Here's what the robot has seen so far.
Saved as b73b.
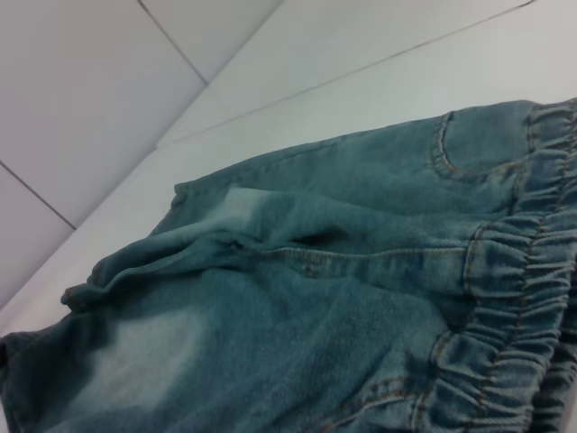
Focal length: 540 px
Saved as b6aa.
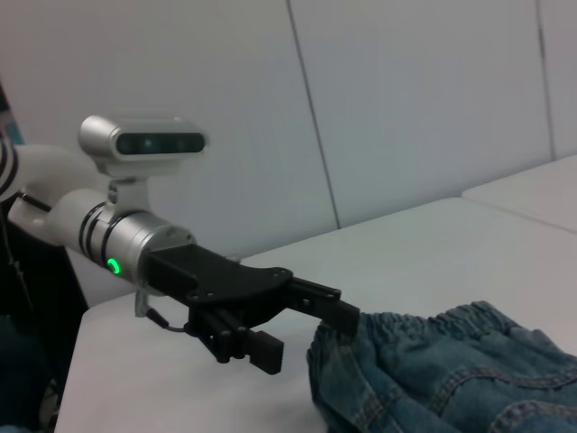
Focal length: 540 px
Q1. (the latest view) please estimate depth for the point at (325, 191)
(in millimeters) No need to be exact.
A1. 855

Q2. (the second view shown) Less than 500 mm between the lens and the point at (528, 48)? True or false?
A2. false

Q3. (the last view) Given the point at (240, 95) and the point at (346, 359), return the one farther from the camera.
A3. point at (240, 95)

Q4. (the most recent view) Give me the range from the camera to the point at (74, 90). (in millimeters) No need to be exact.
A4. 727

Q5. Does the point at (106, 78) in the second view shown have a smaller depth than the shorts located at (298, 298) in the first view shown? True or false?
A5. false

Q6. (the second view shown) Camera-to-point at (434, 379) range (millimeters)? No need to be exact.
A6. 369

